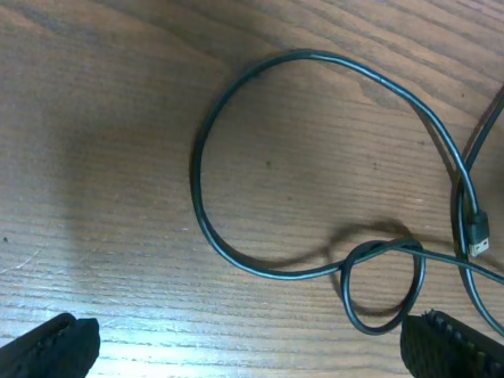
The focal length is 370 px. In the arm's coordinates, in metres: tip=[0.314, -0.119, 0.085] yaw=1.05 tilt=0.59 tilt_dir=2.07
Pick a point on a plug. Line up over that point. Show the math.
Plug: at (477, 226)
Going straight down, the gripper lands at: (185, 279)
Offset right in the image ~ 0.177 m
Offset up in the image ~ 0.028 m
Image right, in the arm's axes = (cos(yaw), sin(yaw)) = (cos(1.05), sin(1.05)) = (0.498, 0.867)
Image up, in the arm's axes = (-sin(yaw), cos(yaw)) = (-0.867, 0.498)
Move = offset right * image right + offset up * image up = 0.177 * (0.498, 0.867) + 0.028 * (-0.867, 0.498) = (0.064, 0.167) m
New position = tip + move = (0.314, -0.119) + (0.064, 0.167) = (0.378, 0.048) m
Distance to move = sqrt(0.064**2 + 0.167**2) = 0.179 m
Lined up before moving (within 0.02 m)? 0.179 >= 0.02, so no
